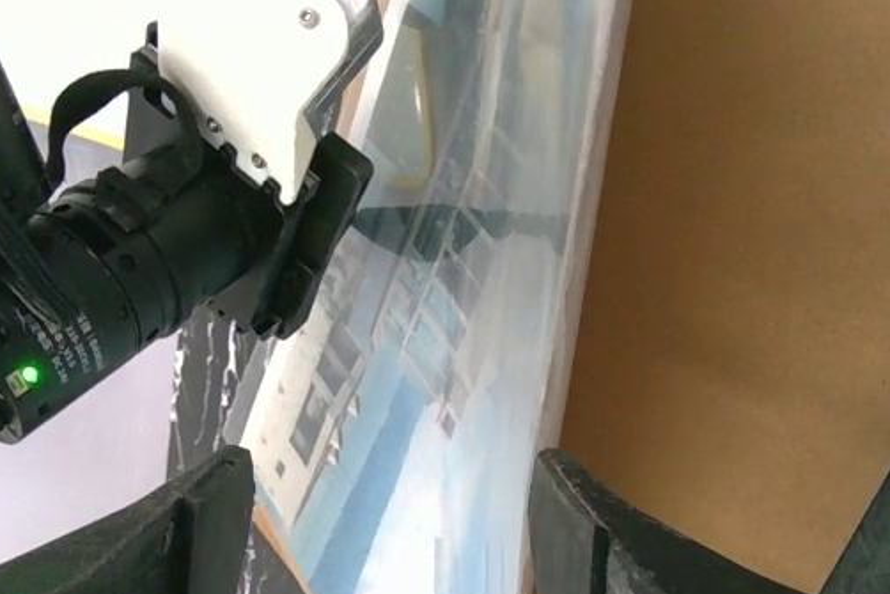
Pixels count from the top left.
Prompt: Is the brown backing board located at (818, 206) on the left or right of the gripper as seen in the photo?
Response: right

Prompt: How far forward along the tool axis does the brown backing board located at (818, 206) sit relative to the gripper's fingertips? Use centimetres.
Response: 8.7

